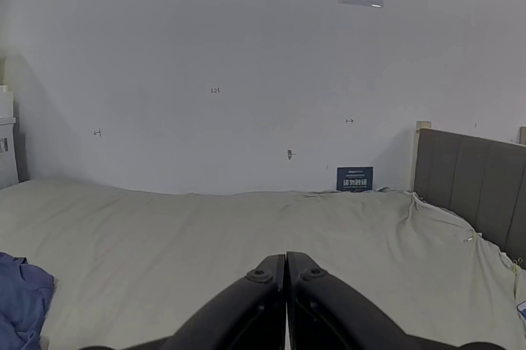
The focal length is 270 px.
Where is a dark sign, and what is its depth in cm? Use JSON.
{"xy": [349, 179], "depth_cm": 125.2}
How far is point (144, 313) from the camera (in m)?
0.400
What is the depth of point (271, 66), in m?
1.182
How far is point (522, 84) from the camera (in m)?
1.249
